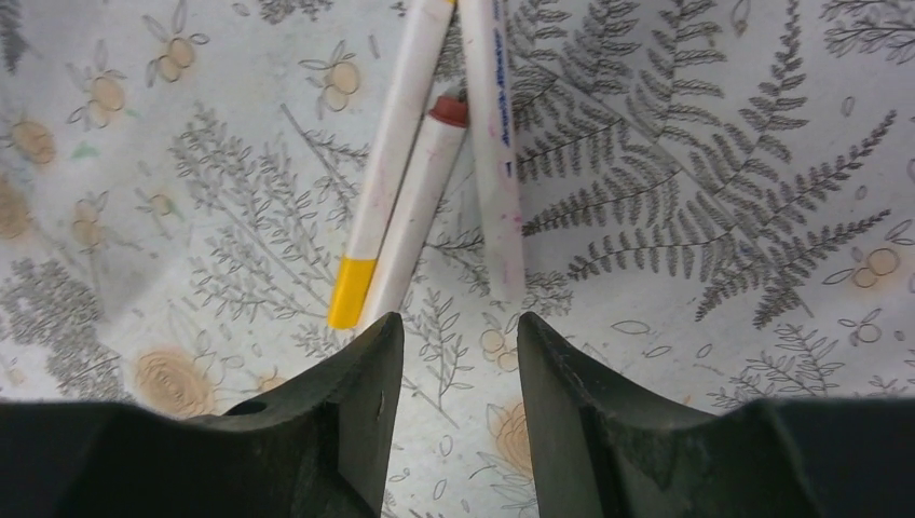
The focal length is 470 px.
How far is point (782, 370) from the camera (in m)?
0.158
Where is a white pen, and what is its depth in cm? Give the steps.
Location: (500, 205)
Edge pixels: (473, 152), (514, 148)
Apparent span = √((514 - 473)² + (152 - 148)²) = 41 px
Physical span ≈ 1.3 cm
Distance = focal length · physical span / apparent span = 470 · 1.3 / 41 = 14.9 cm
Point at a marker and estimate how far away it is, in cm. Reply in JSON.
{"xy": [424, 32], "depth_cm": 13.7}
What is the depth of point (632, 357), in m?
0.167
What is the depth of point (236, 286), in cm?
18.9
